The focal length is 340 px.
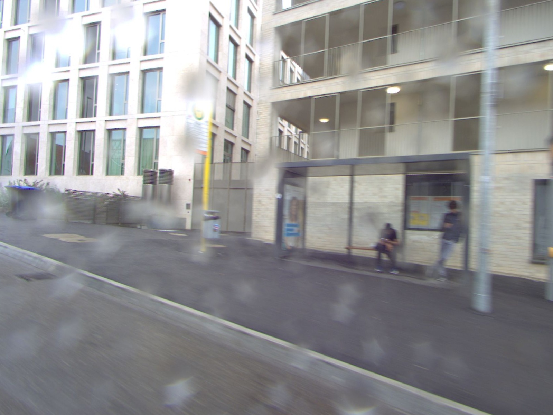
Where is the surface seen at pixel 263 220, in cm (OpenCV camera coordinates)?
(-48, 51, 1332)

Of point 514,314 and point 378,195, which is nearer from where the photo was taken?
point 514,314

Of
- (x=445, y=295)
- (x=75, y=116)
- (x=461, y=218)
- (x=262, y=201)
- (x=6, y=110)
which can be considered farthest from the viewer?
(x=6, y=110)

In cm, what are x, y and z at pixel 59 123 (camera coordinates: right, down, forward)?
(-1598, -593, 2587)

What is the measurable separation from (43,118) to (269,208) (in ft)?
74.4

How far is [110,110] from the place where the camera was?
2475cm

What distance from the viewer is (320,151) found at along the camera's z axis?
1226cm

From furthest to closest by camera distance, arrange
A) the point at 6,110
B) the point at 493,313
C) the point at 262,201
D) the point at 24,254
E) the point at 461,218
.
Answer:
the point at 6,110, the point at 262,201, the point at 461,218, the point at 24,254, the point at 493,313

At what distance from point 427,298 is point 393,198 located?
5.30m

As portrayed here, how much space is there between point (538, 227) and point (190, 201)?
17.6 m

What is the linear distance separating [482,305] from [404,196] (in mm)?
3919

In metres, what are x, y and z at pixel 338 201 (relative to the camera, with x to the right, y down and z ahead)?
(2.16, -0.20, 11.81)

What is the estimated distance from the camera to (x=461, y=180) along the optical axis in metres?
8.18

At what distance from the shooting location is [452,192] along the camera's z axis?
834cm

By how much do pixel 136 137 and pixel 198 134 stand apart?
16748mm

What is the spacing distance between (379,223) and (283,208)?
3.78 m

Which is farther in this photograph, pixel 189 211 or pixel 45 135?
pixel 45 135

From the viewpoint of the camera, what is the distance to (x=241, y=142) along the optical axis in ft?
90.2

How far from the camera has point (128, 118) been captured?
77.6ft

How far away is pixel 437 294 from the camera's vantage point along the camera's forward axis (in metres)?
6.26

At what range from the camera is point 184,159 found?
21.9 metres

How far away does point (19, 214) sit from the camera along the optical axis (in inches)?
456

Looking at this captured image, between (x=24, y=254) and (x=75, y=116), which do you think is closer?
(x=24, y=254)
